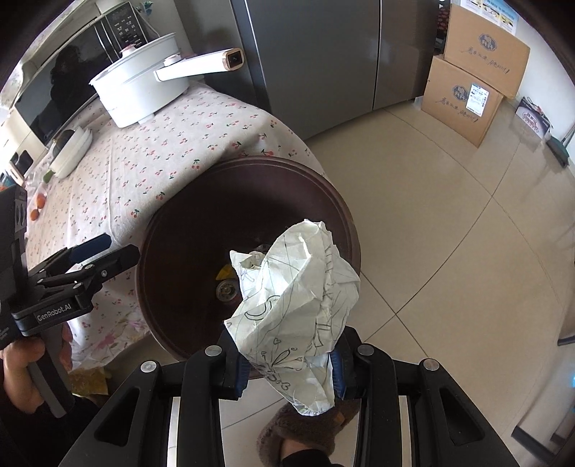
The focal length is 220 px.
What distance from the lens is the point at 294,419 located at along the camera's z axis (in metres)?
0.302

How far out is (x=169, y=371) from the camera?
0.225 ft

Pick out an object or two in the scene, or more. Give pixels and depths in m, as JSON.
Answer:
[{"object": "paper wad", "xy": [298, 308], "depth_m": 0.083}, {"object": "slipper", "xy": [306, 427], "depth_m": 0.285}]

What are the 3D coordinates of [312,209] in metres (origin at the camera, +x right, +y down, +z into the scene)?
(0.031, -0.056, 0.286)

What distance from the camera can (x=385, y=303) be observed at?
45.1 cm

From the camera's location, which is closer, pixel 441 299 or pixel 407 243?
pixel 441 299

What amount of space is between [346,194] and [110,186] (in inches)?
21.35

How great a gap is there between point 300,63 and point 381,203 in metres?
0.421

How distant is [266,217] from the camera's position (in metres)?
0.373

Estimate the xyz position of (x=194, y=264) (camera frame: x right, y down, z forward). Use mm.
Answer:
(-155, 19, 338)

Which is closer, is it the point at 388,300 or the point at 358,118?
the point at 388,300

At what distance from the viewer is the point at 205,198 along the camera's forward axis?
0.289m

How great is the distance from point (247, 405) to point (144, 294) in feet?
1.160

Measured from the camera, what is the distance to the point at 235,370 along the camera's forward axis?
71mm

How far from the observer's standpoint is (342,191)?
1.876 ft

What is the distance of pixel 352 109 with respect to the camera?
23.62 inches

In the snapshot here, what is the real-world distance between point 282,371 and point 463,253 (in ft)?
1.997

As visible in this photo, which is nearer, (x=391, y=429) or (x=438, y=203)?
(x=391, y=429)
